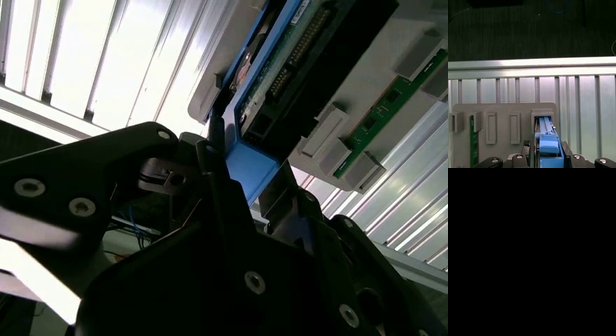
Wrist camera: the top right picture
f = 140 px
**Question:** Estimate the camera's range to the green circuit board at (x=473, y=140). Answer in cm. Roughly is fine.
**Answer:** The green circuit board at (x=473, y=140) sits about 26cm away.

**Question:** depth check: the point at (x=551, y=45) vs the point at (x=586, y=132), which is farther
**Answer:** The farther one is the point at (x=551, y=45).

**Question:** What is the depth value of the point at (x=493, y=93), in cm? Roughly is fine.
**Answer:** Somewhere near 28cm.

**Question:** how far the green circuit board at (x=473, y=140) from the point at (x=494, y=132)
Answer in cm. Roughly is fine.
**Answer:** I'd say 4cm.

**Question:** Determine the distance from the point at (x=500, y=119) to the point at (x=586, y=132). Answer in cm. Roughly is fine.
**Answer:** Straight line: 17cm.

